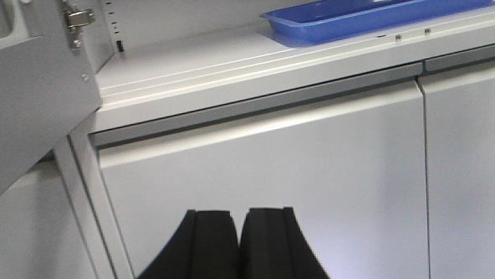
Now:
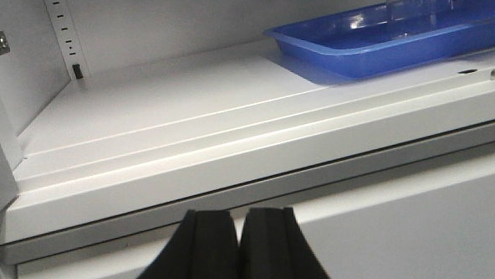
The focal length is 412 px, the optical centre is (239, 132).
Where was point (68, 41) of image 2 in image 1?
[114, 22]
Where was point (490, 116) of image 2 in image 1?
[390, 63]
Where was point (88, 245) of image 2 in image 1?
[141, 137]
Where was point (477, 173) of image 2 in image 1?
[382, 100]
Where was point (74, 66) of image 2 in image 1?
[118, 42]
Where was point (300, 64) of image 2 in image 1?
[282, 36]
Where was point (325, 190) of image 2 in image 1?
[285, 109]
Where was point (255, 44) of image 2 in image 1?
[255, 25]
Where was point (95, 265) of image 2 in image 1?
[146, 148]
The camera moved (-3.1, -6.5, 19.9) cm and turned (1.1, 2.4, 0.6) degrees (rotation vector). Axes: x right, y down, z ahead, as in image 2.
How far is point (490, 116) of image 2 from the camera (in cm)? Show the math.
Same point in image 1: (390, 63)
Lens distortion: small
With the camera's turn undone = (390, 63) rotated by (-1.1, -2.4, -0.6) degrees = (370, 71)
Disparity in x = 370 - 490 = -120 px
Pixels from centre = 370 - 239 = 131 px
Depth = (focal length * move right - pixels from centre * move ahead) / disparity = (412 * (-3.1) - 131 * 19.9) / (-120) = (-1277.2 - 2606.9) / (-120) = -3884.1 / (-120) = 32.4 cm
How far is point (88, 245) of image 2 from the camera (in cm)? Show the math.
Same point in image 1: (141, 137)
Lens distortion: small
With the camera's turn undone = (141, 137) rotated by (-1.1, -2.4, -0.6) degrees = (123, 146)
Disparity in y = 146 - 245 = -99 px
Pixels from centre = 146 - 132 = 14 px
Depth = (focal length * move down - pixels from centre * move ahead) / disparity = (412 * (-6.5) - 14 * 19.9) / (-99) = (-2678 - 278.6) / (-99) = -2956.6 / (-99) = 29.9 cm
